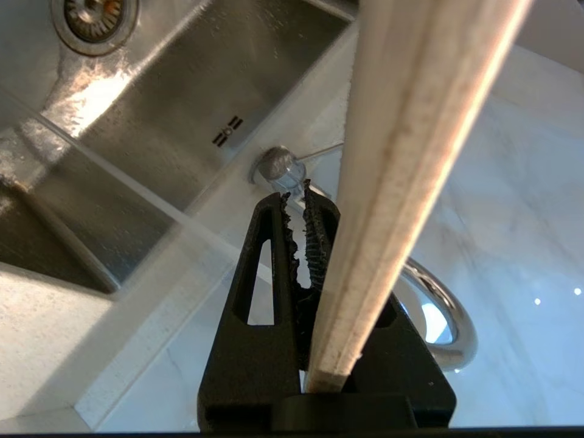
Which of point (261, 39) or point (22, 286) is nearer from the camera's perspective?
point (22, 286)

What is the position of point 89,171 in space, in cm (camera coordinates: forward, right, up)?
(48.0, -25.8, 6.1)

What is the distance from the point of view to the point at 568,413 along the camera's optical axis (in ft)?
1.543

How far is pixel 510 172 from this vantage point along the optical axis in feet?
1.880

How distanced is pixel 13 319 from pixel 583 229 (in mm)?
661

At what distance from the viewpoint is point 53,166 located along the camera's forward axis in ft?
1.567

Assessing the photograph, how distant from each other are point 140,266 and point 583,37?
691 mm

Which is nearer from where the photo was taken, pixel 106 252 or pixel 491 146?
pixel 106 252

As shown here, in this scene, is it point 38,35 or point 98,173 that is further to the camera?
point 98,173

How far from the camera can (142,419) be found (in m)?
0.479

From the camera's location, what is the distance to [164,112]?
50.4cm

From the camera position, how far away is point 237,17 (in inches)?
21.60

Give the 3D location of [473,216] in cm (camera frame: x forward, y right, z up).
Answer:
(55.1, 24.4, 0.3)

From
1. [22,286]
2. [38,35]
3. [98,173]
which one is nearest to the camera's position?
[22,286]

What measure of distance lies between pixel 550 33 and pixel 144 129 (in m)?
0.608

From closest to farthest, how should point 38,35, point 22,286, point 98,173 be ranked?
point 22,286
point 38,35
point 98,173

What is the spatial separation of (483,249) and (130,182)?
46.6cm

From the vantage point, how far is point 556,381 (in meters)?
0.481

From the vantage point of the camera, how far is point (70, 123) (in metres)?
0.470

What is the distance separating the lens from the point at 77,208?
1.531ft

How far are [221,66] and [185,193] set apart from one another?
0.184m

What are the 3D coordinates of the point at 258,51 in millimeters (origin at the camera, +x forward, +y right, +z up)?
(530, -47, 227)
